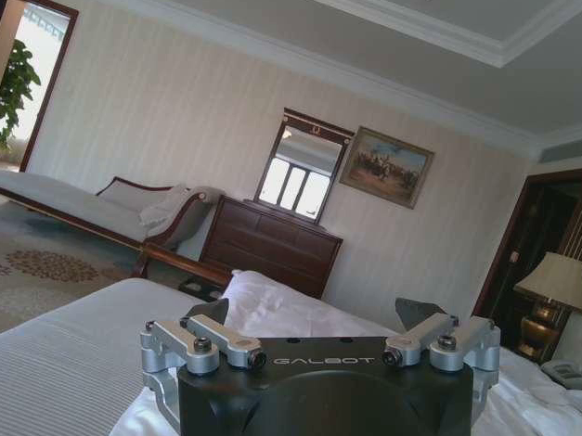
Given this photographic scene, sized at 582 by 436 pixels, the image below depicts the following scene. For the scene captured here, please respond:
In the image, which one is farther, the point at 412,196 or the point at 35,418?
the point at 412,196

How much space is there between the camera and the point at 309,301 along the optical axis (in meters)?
1.63

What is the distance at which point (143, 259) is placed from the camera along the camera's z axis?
5.827 feet

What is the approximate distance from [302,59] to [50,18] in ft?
8.61

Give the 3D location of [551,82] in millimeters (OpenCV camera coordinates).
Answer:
(1891, -987, 2636)

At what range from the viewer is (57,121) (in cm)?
366.6

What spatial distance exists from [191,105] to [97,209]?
53.50 inches

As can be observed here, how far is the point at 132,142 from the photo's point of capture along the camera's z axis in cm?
367.7

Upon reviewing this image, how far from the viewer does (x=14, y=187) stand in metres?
3.00

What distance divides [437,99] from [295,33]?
1.51 metres

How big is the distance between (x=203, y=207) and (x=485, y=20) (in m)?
2.57

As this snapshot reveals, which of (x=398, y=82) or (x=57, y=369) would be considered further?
(x=398, y=82)

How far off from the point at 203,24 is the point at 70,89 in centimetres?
148.6

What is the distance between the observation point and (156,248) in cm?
179.9

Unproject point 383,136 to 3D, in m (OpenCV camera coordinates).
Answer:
(0.921, -0.809, 3.643)

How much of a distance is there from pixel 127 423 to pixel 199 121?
3.39 metres

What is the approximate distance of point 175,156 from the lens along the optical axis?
368.1 cm

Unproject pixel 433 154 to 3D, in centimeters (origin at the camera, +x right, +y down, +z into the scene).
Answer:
(142.2, -63.4, 363.8)

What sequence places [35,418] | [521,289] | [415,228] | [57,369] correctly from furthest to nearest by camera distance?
[415,228], [521,289], [57,369], [35,418]

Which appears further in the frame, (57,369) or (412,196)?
(412,196)

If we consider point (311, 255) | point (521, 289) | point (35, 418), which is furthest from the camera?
point (311, 255)

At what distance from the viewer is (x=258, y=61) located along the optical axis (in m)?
3.64

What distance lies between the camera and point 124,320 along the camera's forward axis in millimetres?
1254
